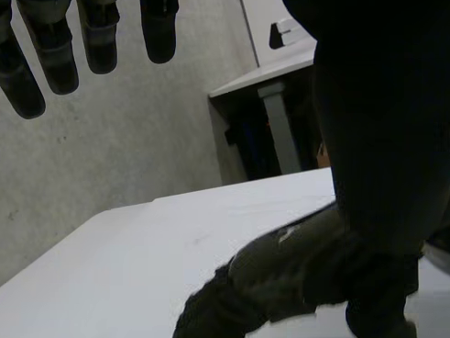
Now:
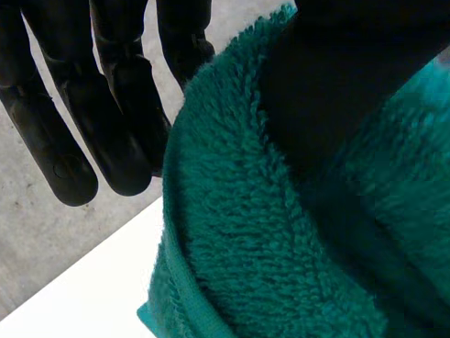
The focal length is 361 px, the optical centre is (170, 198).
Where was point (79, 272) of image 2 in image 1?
out of view
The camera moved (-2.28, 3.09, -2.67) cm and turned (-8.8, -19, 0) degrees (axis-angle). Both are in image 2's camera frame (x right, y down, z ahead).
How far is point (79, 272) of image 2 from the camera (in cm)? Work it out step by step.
In image 1: out of view, so can't triangulate
Depth ≈ 62.8 cm
